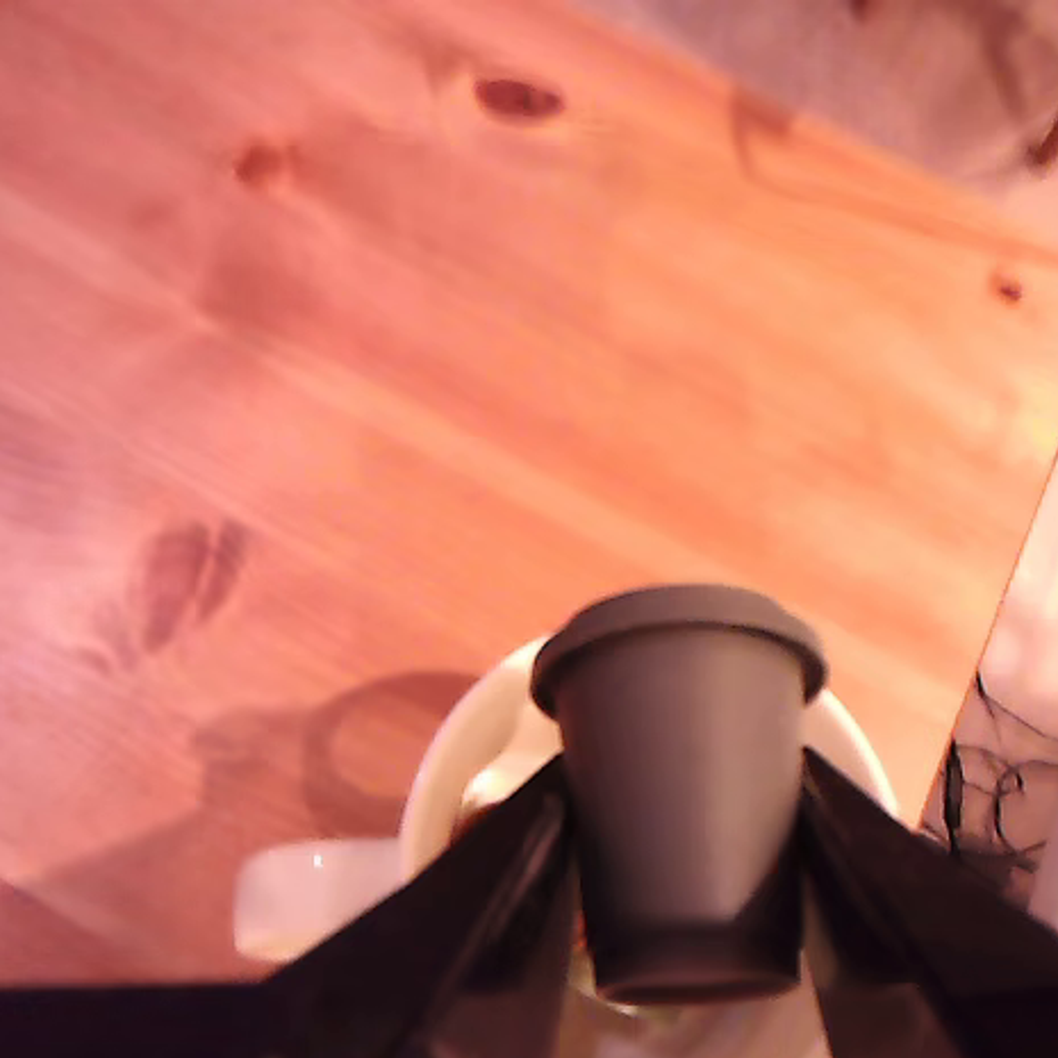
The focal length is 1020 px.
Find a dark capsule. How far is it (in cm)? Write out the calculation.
Location: (679, 799)
Opposite edges: (678, 585), (678, 1004)
Apparent size = 1004 - 585 = 419 px
Actual size ≈ 4.4 cm
Distance from the camera = focal length × actual size / apparent size = 1020 × 4.4 / 419 = 10.7 cm
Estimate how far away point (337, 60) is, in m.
0.33
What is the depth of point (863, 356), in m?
0.32
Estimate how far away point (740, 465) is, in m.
0.29
